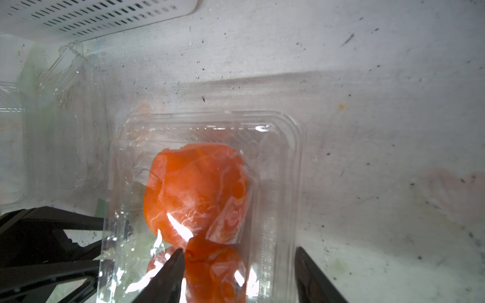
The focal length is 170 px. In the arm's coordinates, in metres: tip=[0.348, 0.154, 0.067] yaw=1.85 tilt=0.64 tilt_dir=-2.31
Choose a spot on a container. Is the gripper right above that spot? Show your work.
Container: pixel (268, 255)
Going straight down, the gripper lands at: (264, 223)
Gap right in the image ≈ 0.004 m
Gap up in the image ≈ -0.024 m
Image right, in the arm's axes = (cos(yaw), sin(yaw)) = (cos(1.85), sin(1.85)) = (-0.276, 0.961)
Image up, in the arm's axes = (-sin(yaw), cos(yaw)) = (-0.961, -0.276)
Move = gap right * image right + gap up * image up = 0.004 * (-0.276, 0.961) + (-0.024) * (-0.961, -0.276) = (0.022, 0.010) m
New position = tip + move = (0.348, 0.154) + (0.022, 0.010) = (0.370, 0.164) m
Length of the move = sqrt(0.022^2 + 0.010^2) = 0.024 m
Lined up (within 0.02 m)? 0.024 >= 0.02, so no
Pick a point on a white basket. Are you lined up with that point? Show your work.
White basket: pixel (38, 20)
Going straight down, the gripper lands at: (264, 223)
Gap right in the image ≈ -0.267 m
Gap up in the image ≈ 0.215 m
Image right, in the arm's axes = (cos(yaw), sin(yaw)) = (cos(1.85), sin(1.85)) = (-0.276, 0.961)
Image up, in the arm's axes = (-sin(yaw), cos(yaw)) = (-0.961, -0.276)
Move = gap right * image right + gap up * image up = -0.267 * (-0.276, 0.961) + 0.215 * (-0.961, -0.276) = (-0.133, -0.316) m
New position = tip + move = (0.348, 0.154) + (-0.133, -0.316) = (0.215, -0.162) m
Length of the move = sqrt((-0.133)^2 + (-0.316)^2) = 0.343 m
Lined up (within 0.02 m)? 0.343 >= 0.02, so no
